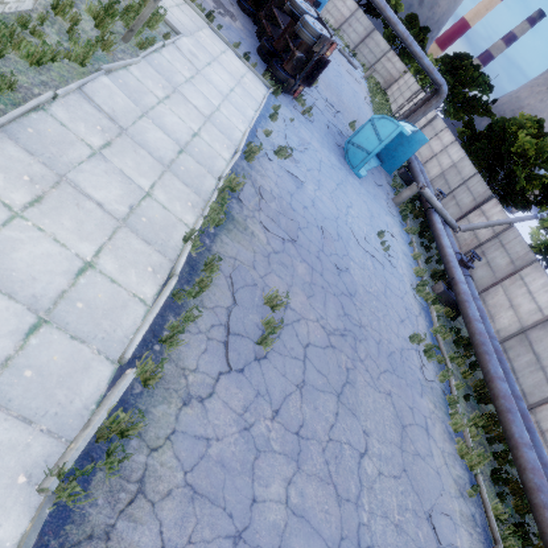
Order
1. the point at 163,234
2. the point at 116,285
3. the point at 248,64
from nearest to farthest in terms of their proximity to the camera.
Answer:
1. the point at 116,285
2. the point at 163,234
3. the point at 248,64

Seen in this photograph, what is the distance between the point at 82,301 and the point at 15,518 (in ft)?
7.31

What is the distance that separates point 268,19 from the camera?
18055 millimetres

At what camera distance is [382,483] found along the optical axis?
786 cm

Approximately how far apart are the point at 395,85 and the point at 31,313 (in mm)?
50455

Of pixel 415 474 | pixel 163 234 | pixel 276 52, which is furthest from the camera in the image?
pixel 276 52

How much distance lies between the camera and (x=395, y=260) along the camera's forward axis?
49.8ft

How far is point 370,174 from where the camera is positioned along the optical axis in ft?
64.9

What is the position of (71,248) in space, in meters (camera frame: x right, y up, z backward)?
(-2.58, 0.37, -5.74)

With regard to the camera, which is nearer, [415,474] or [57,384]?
[57,384]

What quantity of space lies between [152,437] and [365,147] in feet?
49.2

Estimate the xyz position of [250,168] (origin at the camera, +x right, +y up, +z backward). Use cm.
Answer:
(-58, 277, -1071)

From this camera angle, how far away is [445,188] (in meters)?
25.6

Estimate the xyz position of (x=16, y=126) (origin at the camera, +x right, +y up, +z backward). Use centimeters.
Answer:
(-360, 213, -610)

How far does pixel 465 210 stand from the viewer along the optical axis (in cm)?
2278

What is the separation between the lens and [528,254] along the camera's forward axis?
17783 mm

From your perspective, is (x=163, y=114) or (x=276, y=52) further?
(x=276, y=52)

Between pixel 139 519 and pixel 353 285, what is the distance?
309 inches

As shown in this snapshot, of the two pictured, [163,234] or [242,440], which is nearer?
[242,440]

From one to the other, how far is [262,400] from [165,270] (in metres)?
2.49

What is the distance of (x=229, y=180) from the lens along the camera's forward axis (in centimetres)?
929

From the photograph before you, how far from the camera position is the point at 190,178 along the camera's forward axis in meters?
8.52

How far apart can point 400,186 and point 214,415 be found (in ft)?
65.5
